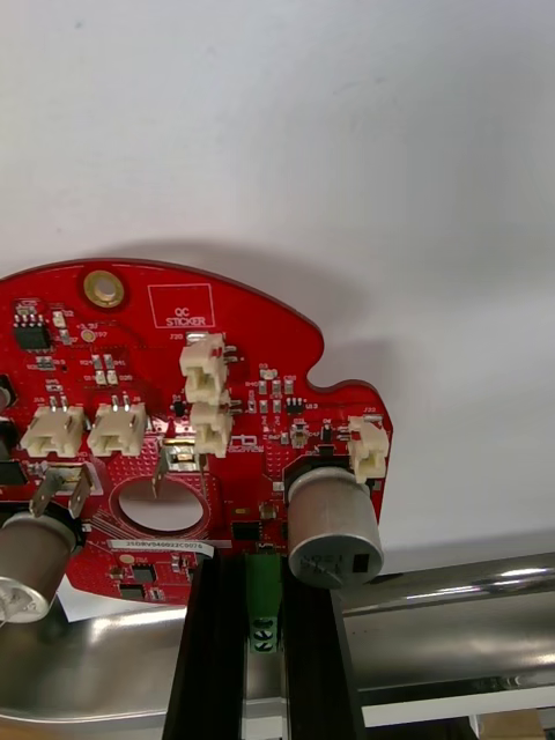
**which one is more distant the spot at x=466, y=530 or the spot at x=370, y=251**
The spot at x=466, y=530

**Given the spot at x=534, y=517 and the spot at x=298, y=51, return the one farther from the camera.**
The spot at x=534, y=517

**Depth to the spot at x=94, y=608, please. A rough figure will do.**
About 14 cm

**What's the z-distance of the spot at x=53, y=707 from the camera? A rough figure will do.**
About 13 cm

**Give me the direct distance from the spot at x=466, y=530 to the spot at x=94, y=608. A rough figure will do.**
About 12 cm

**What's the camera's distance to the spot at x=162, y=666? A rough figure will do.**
About 14 cm

